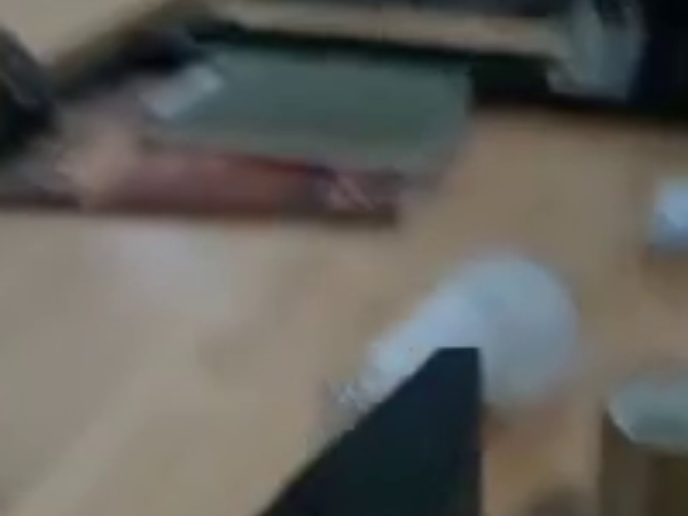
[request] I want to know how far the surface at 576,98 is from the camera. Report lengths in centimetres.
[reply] 69.1 cm
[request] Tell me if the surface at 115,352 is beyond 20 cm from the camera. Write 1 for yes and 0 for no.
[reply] 1
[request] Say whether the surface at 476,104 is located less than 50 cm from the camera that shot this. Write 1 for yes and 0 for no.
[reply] 0
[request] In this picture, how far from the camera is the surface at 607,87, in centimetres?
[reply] 68.9 cm
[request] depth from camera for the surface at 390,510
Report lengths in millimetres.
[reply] 73 mm
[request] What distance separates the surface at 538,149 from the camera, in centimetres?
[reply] 64.4 cm
